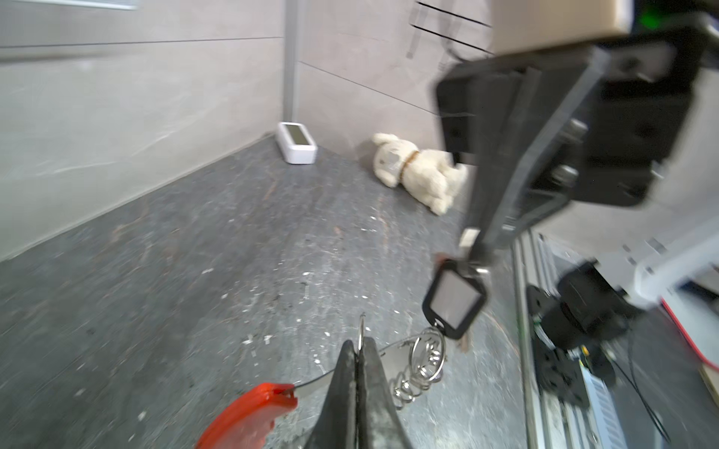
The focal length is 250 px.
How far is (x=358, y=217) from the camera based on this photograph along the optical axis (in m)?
0.56

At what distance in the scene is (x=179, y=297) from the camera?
1.150 ft

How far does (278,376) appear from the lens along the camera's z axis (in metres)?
0.31

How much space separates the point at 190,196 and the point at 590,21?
580mm

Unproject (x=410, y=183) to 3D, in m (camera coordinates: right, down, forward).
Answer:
(0.132, -0.069, 0.641)

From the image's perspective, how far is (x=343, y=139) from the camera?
781mm

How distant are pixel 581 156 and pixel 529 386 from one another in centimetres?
39.7

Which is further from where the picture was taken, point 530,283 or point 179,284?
point 530,283

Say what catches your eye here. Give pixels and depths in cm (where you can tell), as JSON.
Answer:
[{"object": "keyring", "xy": [424, 361]}, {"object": "keys", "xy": [455, 299], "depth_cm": 9.7}]

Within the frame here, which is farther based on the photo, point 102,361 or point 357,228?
point 357,228

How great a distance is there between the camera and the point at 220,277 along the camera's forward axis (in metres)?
0.39

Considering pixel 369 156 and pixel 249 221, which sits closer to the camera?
pixel 249 221

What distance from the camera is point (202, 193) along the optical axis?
1.658 feet

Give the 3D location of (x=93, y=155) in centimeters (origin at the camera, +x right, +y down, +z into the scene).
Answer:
(-42.2, -8.3, 39.8)

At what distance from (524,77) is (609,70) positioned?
0.114ft

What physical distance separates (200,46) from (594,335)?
800 millimetres

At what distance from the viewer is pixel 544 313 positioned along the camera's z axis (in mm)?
431

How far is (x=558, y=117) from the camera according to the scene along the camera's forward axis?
93 millimetres
